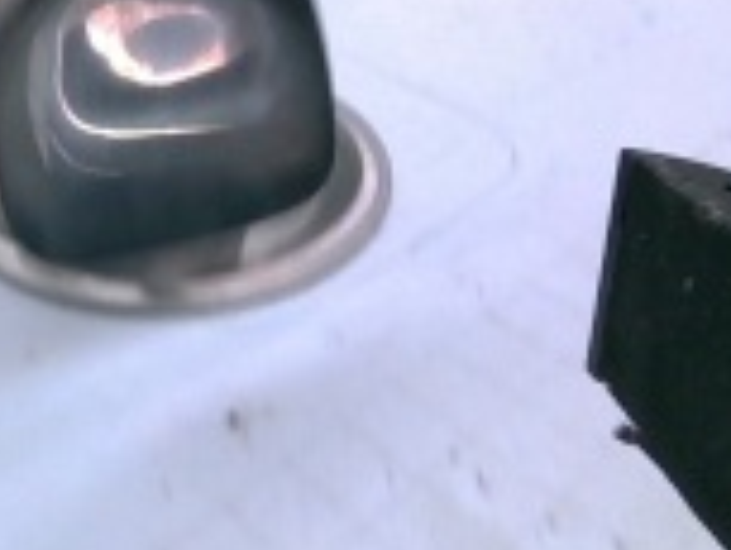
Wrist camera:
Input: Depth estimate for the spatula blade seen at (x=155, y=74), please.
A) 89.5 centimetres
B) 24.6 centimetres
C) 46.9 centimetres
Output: B)
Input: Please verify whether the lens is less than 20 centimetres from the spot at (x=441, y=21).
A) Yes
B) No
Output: B)
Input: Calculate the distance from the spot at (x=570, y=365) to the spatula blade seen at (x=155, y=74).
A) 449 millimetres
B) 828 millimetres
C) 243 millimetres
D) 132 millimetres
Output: D)
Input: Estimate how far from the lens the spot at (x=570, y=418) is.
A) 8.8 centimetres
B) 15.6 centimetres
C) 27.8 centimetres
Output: C)
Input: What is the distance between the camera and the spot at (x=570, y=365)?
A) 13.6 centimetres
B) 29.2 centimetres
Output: B)
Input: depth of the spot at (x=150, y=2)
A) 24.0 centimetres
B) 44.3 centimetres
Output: A)
